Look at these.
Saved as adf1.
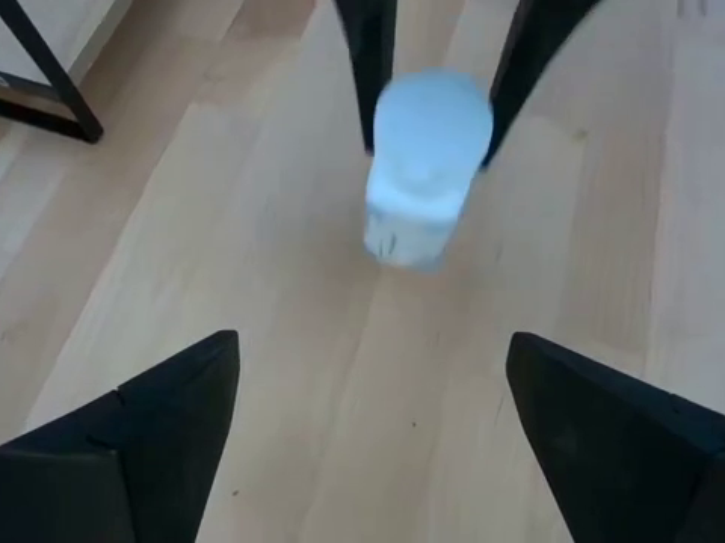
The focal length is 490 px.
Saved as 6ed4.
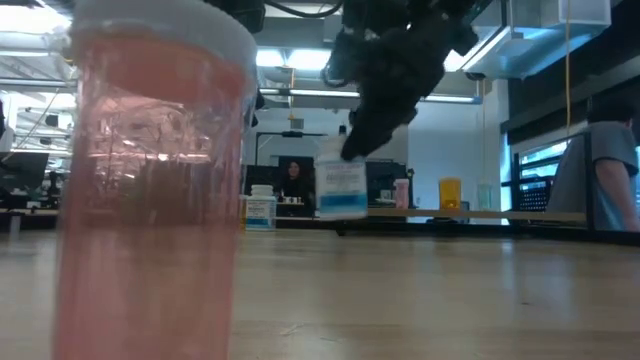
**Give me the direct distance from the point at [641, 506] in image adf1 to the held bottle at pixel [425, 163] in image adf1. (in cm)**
11.4 cm

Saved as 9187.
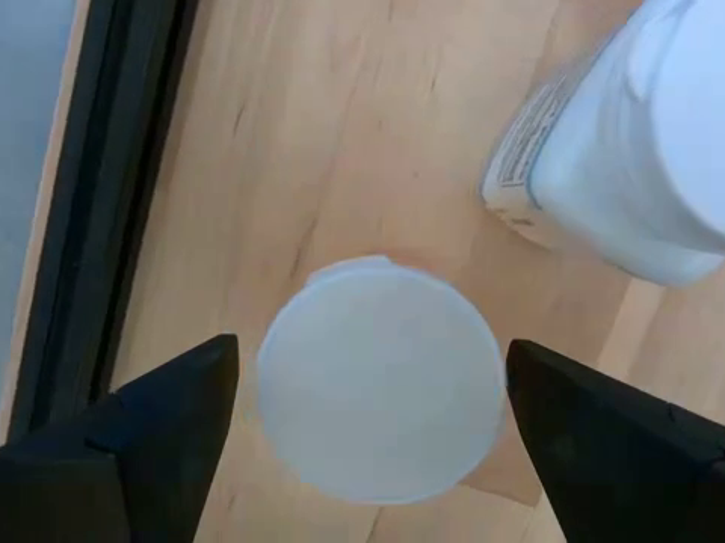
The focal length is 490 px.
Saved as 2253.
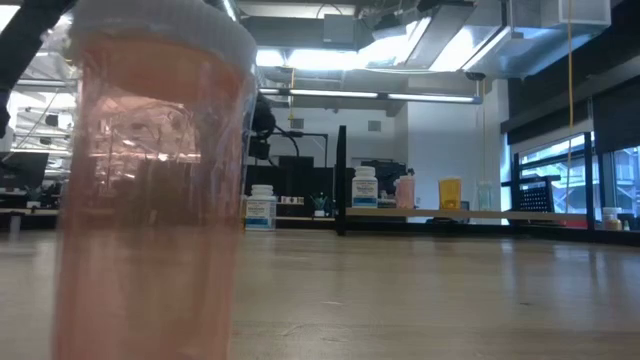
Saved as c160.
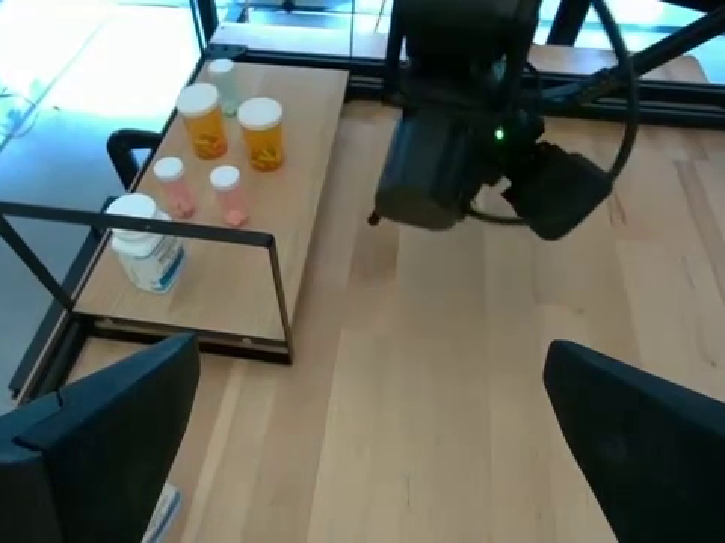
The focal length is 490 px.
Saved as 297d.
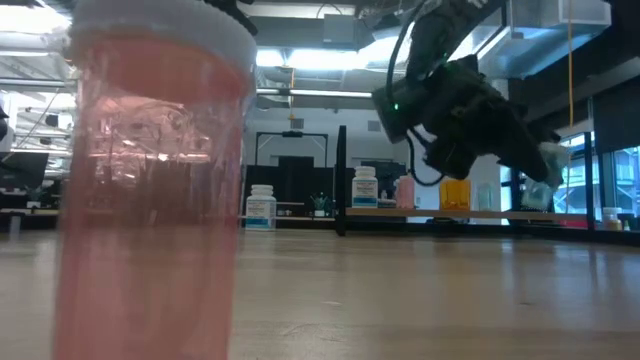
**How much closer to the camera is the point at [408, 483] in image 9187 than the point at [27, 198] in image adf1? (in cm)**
17.5 cm

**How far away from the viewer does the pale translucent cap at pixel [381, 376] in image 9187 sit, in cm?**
8.3 cm

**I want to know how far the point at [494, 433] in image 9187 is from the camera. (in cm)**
8.4 cm

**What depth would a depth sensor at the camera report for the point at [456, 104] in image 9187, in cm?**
14.1 cm

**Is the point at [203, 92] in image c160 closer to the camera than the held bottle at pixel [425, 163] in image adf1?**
no

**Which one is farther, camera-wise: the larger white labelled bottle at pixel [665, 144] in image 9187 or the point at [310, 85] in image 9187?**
the point at [310, 85] in image 9187

